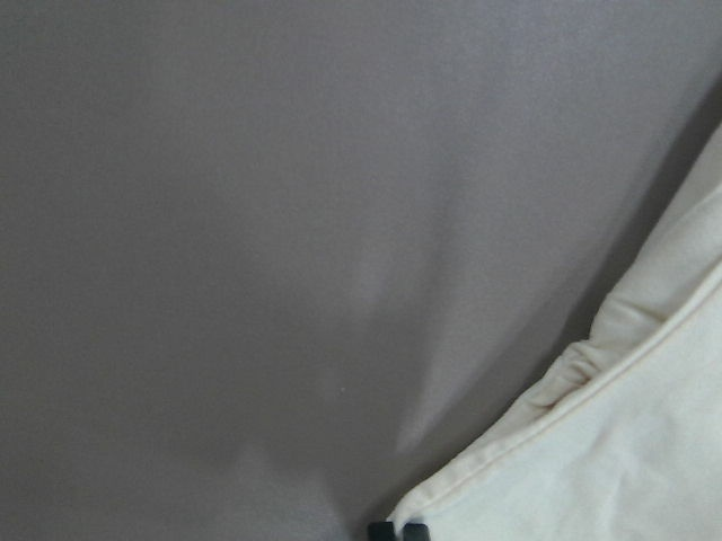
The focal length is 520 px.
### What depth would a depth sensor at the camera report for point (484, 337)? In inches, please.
6.4 inches

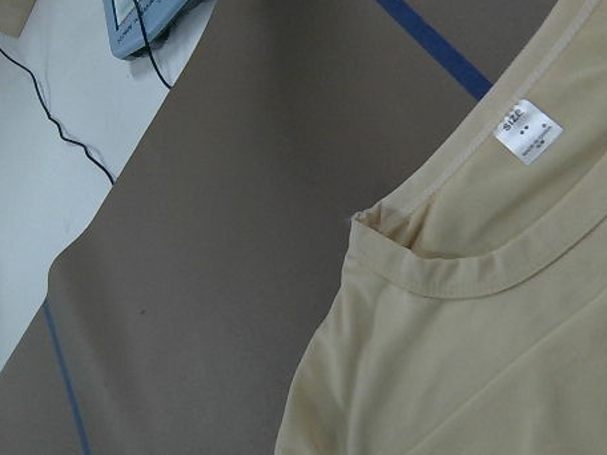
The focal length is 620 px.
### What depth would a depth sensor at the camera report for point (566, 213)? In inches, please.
9.7 inches

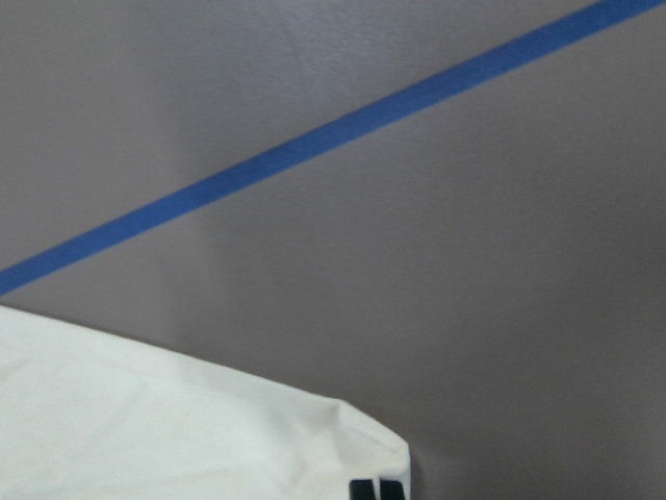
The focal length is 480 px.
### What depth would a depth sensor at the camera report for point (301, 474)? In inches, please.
7.4 inches

